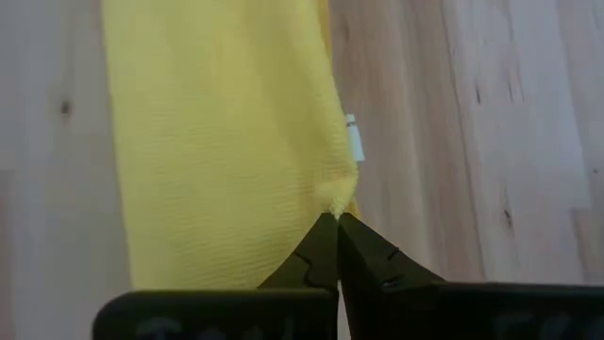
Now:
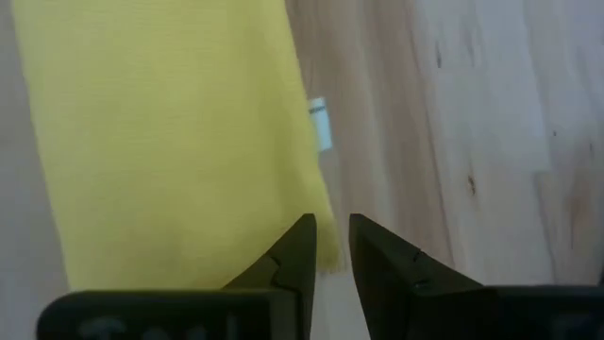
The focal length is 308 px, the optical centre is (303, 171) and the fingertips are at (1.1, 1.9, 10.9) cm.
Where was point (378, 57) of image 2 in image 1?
[420, 91]
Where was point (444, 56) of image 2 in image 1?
[484, 92]
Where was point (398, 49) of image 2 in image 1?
[439, 85]
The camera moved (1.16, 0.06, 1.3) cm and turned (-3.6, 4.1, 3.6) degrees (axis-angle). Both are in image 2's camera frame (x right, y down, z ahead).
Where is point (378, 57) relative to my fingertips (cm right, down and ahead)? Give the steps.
In image 1: (420, 91)
Lens distortion: small
With the camera's turn undone = (420, 91) rotated by (3.6, -4.1, -3.6) degrees = (392, 66)
Disparity in x = 392 - 378 = 14 px
Pixels from centre = 392 - 303 = 89 px
Depth = (focal length * move right - pixels from centre * move ahead) / disparity = (308 * 1.16 - 89 * 1.3) / 14 = (357.28 - 115.7) / 14 = 241.58 / 14 = 17.3 cm
Right of the camera = (x - centre x) * depth / focal length = (378 - 303) * 17.3 / 308 = 4.2 cm
Down from the camera = (y - centre y) * depth / focal length = (57 - 171) * 17.3 / 308 = -6.4 cm
From the fingertips = (right, down, depth) - fingertips = (4.2, -6.4, 17.3) - (1.1, 1.9, 10.9) = (3.1, -8.3, 6.4) cm
Would the fingertips close on that exact spot? no
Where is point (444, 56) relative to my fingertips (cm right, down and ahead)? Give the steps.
In image 1: (484, 92)
Lens distortion: small
With the camera's turn undone = (484, 92) rotated by (3.6, -4.1, -3.6) degrees = (453, 64)
Disparity in x = 453 - 444 = 9 px, too small to triangulate
Estimated depth ≈ 17.9 cm
Right of the camera ≈ 8.3 cm
Down from the camera ≈ -6.8 cm
From the fingertips = (right, down, depth) - fingertips = (8.3, -6.8, 17.9) - (1.1, 1.9, 10.9) = (7.2, -8.7, 7.0) cm
Would the fingertips close on that exact spot? no
